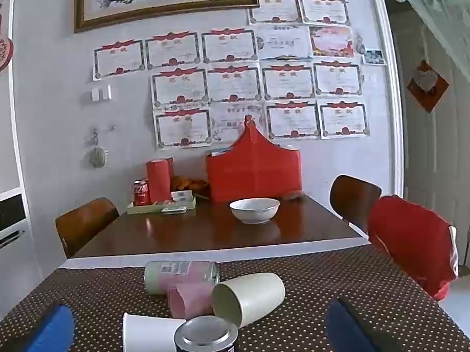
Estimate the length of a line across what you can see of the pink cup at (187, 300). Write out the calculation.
True size ≈ 7.2 cm
Edges: (168, 302), (211, 299)
Size in the image = √((211 - 168)² + (302 - 299)²) = 43 px
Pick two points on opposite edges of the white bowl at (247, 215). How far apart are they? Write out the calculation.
True size ≈ 15.0 cm
Edges: (231, 210), (277, 210)
Size in the image = 277 - 231 = 46 px
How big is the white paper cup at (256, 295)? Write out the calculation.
True size ≈ 12.2 cm
Edges: (214, 310), (284, 287)
Size in the image = √((284 - 214)² + (310 - 287)²) = 74 px
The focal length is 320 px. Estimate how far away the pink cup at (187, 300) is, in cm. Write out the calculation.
Depth = focal length × true size / size in the image = 320 × 7.2 / 43 = 53.6 cm
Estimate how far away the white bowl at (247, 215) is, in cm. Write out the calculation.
Depth = focal length × true size / size in the image = 320 × 15.0 / 46 = 104.3 cm
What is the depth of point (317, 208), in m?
1.129
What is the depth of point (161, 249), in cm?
86.9
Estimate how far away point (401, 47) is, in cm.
194.0
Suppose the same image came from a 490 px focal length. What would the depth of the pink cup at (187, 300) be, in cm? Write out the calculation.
Depth = focal length × true size / size in the image = 490 × 7.2 / 43 = 82.0 cm
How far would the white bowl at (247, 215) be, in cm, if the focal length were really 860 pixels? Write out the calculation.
Depth = focal length × true size / size in the image = 860 × 15.0 / 46 = 280.4 cm
